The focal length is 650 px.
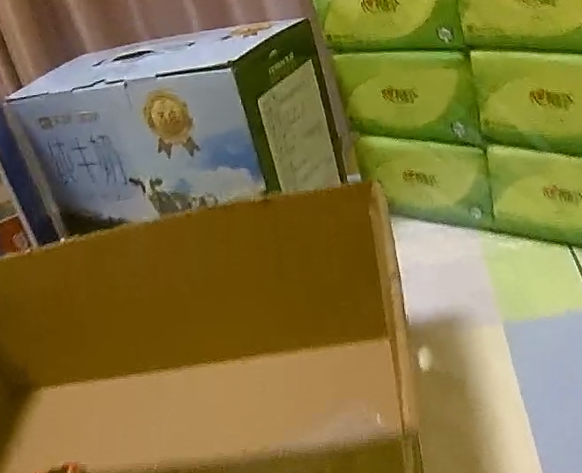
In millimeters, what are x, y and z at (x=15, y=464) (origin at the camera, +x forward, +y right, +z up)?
(450, -211, -169)

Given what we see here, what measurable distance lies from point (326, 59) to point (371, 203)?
20.7 centimetres

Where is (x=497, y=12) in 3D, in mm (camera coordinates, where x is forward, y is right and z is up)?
(460, 154, 172)

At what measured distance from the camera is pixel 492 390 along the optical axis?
419mm

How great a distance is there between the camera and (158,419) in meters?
0.462

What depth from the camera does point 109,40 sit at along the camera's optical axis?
1.388m

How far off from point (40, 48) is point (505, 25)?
1.148m

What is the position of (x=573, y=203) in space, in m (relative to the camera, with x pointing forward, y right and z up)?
(0.506, 0.230, 0.034)

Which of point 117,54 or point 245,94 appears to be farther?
point 117,54

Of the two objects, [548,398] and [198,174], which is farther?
[198,174]

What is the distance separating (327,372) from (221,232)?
126 mm

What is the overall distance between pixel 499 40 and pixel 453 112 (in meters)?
0.081

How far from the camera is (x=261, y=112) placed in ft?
1.644

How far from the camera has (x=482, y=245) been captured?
1.847ft

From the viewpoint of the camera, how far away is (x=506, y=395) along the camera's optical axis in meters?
0.412

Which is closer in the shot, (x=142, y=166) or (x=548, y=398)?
(x=548, y=398)

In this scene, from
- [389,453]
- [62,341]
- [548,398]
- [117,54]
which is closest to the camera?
[389,453]

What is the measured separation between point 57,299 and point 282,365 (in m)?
0.176

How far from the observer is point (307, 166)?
562mm

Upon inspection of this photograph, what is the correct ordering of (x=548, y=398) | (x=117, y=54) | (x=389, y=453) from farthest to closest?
(x=117, y=54)
(x=548, y=398)
(x=389, y=453)

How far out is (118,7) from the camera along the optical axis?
138.4 cm

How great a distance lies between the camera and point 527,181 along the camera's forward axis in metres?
0.523

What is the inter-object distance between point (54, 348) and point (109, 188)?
16.8 cm
